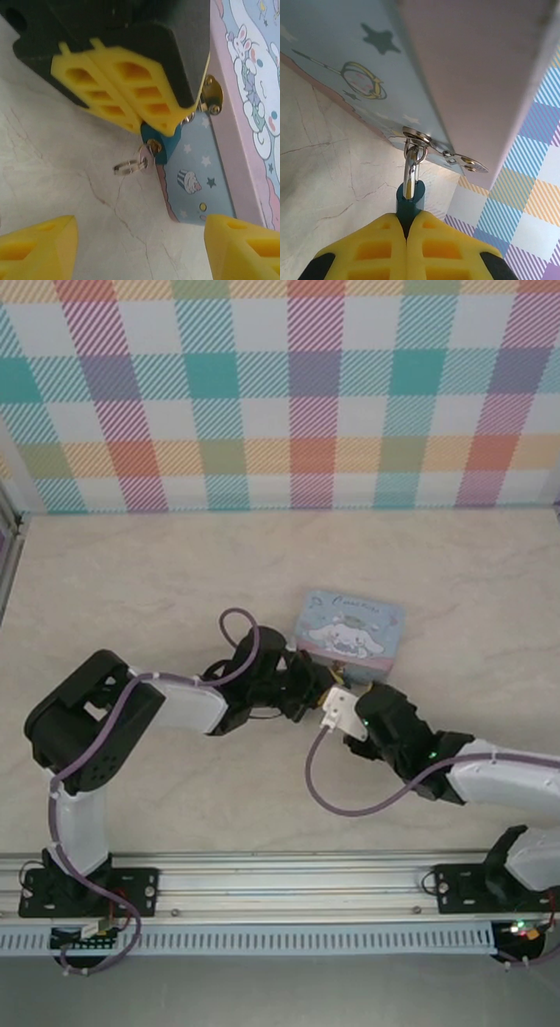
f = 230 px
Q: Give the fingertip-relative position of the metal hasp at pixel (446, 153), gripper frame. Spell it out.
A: one inch right, one inch up, one inch forward
